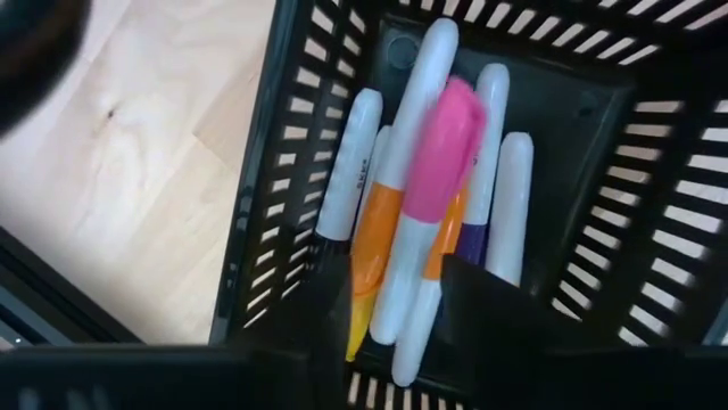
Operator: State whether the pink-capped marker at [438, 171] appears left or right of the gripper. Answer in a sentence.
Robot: To center on the pink-capped marker at [438, 171], the arm must translate right.
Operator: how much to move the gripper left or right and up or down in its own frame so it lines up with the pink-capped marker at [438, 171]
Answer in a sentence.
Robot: The alignment correction needed for the pink-capped marker at [438, 171] in gripper coordinates is 0.011 m right and 0.029 m up.
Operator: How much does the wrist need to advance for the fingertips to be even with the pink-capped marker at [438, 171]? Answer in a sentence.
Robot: The gripper's remaining advance to be level with the pink-capped marker at [438, 171] is 0.007 m.
